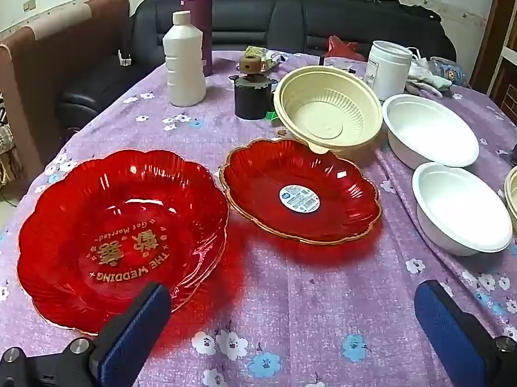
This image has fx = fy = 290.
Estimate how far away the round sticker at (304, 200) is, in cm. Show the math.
True span: about 4.4 cm
Opposite edges: (279, 194), (319, 204)
Apparent span = sqrt((319 - 279)^2 + (204 - 194)^2) = 41 px
Distance = focal length * true span / apparent span = 290 * 4.4 / 41 = 31.1 cm
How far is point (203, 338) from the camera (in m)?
0.185
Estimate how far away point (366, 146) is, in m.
0.387
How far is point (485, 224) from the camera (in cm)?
27.4
